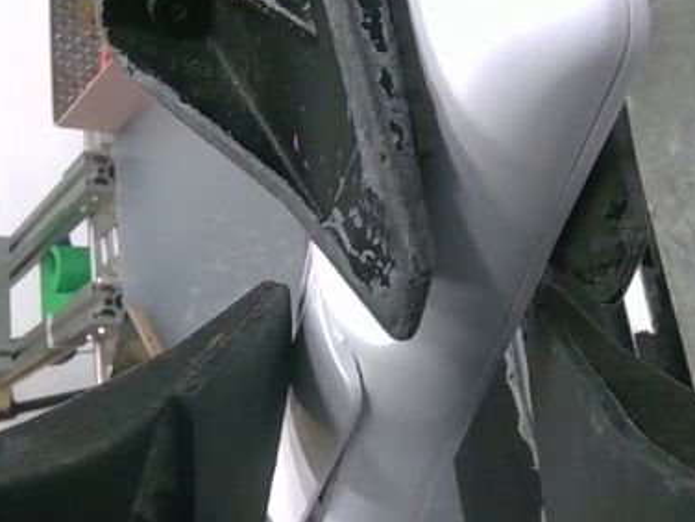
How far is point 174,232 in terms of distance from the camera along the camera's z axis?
63.0 cm

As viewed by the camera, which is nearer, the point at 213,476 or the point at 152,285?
the point at 213,476

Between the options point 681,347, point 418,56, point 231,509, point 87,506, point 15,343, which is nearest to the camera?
point 87,506

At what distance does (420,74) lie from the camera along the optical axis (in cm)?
8.8

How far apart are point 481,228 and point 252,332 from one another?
0.041 m

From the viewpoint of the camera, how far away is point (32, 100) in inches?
95.05

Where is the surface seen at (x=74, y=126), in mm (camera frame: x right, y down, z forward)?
(-236, -118, 723)

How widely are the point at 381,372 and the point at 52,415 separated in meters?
0.046

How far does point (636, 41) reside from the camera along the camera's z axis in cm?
8.0

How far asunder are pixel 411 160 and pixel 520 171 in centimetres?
1.2

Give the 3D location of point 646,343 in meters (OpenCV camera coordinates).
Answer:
(0.111, 0.031, 0.291)

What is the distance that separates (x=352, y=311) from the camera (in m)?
0.121

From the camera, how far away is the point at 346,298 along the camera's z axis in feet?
0.401

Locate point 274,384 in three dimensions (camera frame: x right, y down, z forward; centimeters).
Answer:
(-1.1, 2.0, 13.4)

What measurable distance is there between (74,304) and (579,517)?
2.301 feet

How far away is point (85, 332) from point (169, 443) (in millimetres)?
676

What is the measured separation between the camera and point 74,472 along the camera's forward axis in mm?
68

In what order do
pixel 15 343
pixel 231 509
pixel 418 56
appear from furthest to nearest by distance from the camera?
pixel 15 343
pixel 231 509
pixel 418 56

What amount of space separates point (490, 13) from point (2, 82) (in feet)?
8.496

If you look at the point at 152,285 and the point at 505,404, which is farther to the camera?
the point at 152,285

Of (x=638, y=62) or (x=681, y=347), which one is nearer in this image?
(x=638, y=62)

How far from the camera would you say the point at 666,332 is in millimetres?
284

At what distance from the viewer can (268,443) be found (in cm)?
13.1
